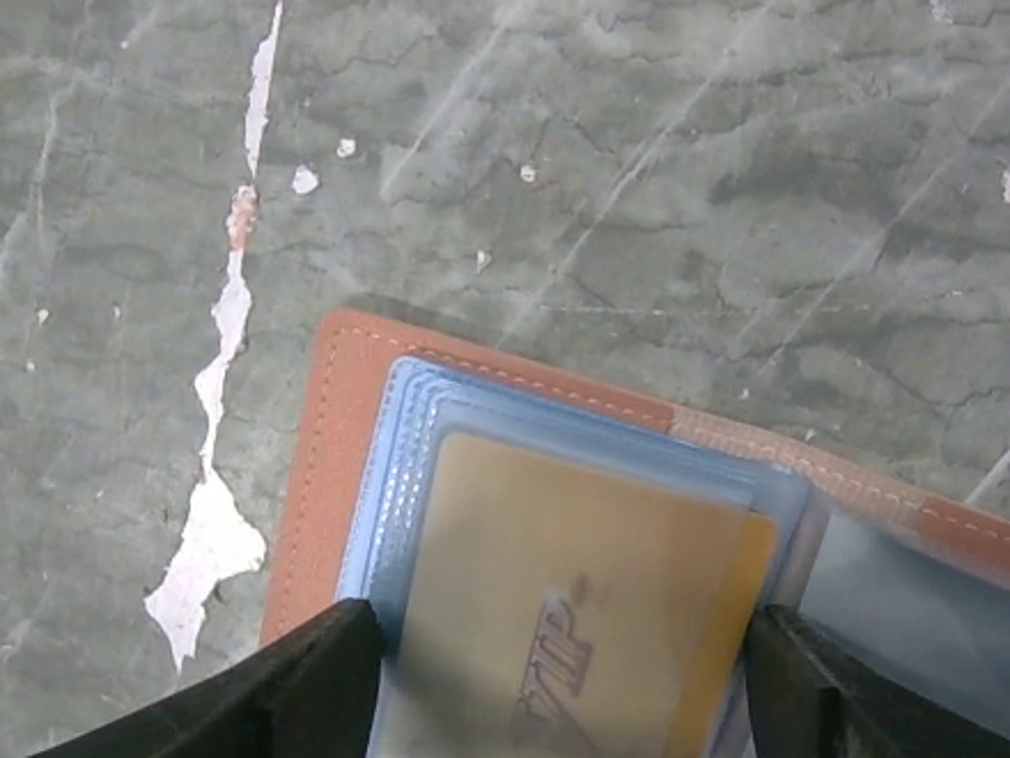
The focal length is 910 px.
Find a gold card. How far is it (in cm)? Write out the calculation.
Location: (584, 600)
Endpoints: (398, 648), (708, 732)
Apparent span = √((708 - 398)² + (732 - 648)²) = 321 px
Real span ≈ 5.5 cm
Depth = focal length · real span / apparent span = 910 · 5.5 / 321 = 15.6 cm
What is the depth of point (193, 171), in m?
0.143
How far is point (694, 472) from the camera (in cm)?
14.2
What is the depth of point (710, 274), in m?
0.142
